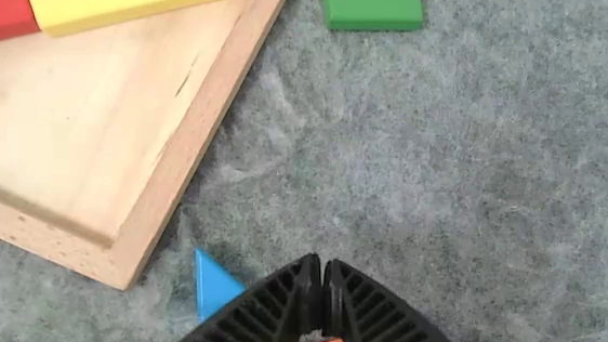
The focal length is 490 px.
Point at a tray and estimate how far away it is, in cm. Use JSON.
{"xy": [114, 109], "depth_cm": 16.2}
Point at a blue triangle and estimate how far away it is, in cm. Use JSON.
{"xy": [217, 286], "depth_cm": 15.4}
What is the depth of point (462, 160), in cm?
18.7
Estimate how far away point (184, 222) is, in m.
0.16
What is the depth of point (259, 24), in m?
0.17
